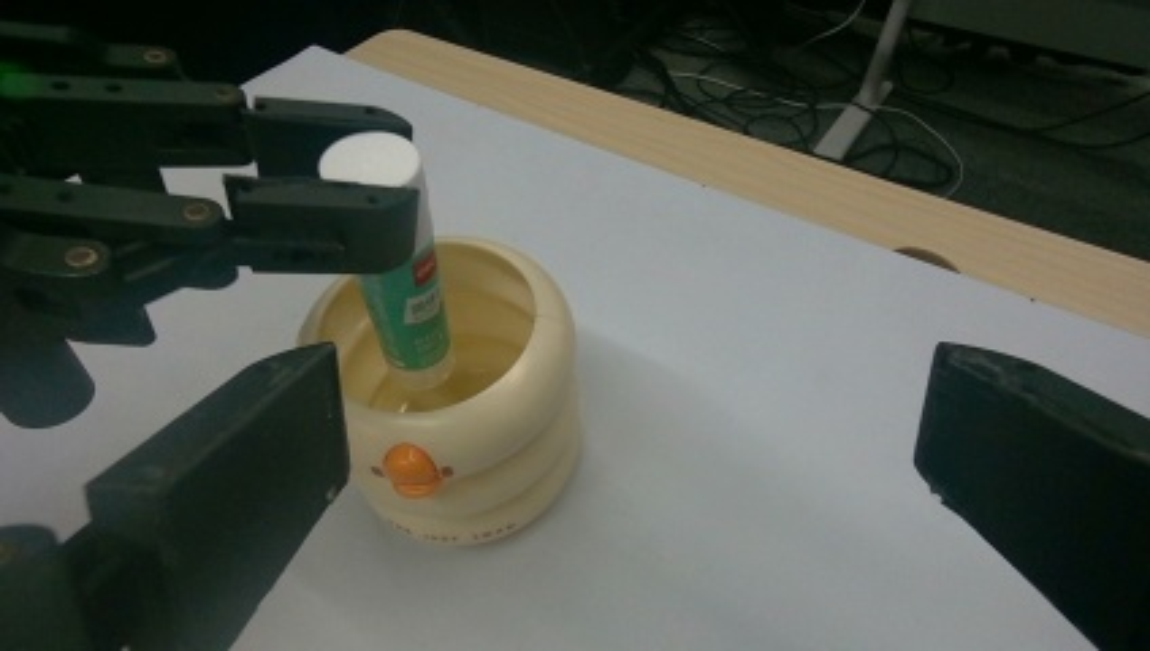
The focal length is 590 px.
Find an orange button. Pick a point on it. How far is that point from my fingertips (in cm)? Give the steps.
Where the fingertips would meet: at (620, 359), depth ~ 11.2 cm
Orange button: at (408, 467), depth ~ 18.2 cm
Ahead = object depth - fingertip depth = 18.2 - 11.2 = 7.0 cm
Right of the fingertips ~ -6.0 cm
Down from the fingertips ~ 3.8 cm
Straight-line distance = sqrt(ahead**2 + right**2 + down**2) = sqrt(7.0**2 + (-6.0)**2 + 3.8**2) = 10.0 cm
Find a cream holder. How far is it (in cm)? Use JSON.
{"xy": [465, 448], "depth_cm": 18.7}
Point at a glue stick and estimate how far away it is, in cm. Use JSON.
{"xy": [372, 158], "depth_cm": 15.2}
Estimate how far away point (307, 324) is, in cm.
21.4
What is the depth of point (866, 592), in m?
0.239
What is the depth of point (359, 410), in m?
0.186
